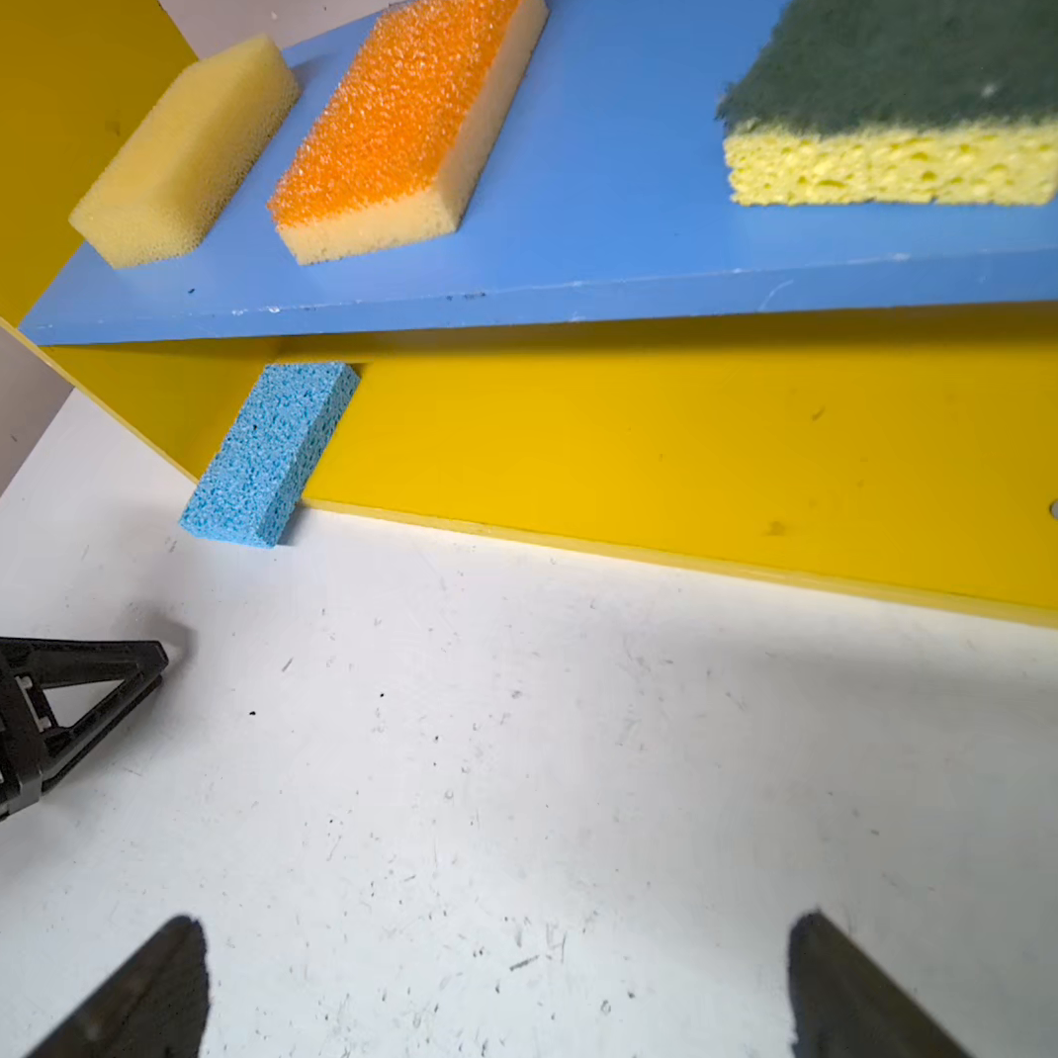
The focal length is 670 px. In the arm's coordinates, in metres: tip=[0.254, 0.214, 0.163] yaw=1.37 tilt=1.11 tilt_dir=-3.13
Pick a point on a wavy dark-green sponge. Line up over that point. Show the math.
Wavy dark-green sponge: pixel (917, 108)
Going straight down, the gripper lands at: (692, 1015)
Offset right in the picture: about 0.091 m
Offset up in the picture: about 0.125 m
Picture right, in the arm's axes = (cos(yaw), sin(yaw)) = (cos(1.37), sin(1.37)) = (0.199, 0.980)
Picture up, in the arm's axes = (-sin(yaw), cos(yaw)) = (-0.980, 0.199)
Move = offset right * picture right + offset up * picture up = 0.091 * (0.199, 0.980) + 0.125 * (-0.980, 0.199) = (-0.104, 0.114) m
Goal = tip + move = (0.254, 0.214) + (-0.104, 0.114) = (0.150, 0.328) m
Distance to move = sqrt((-0.104)^2 + 0.114^2) = 0.154 m
Lined up before moving (within 0.02 m)? 0.154 >= 0.02, so no
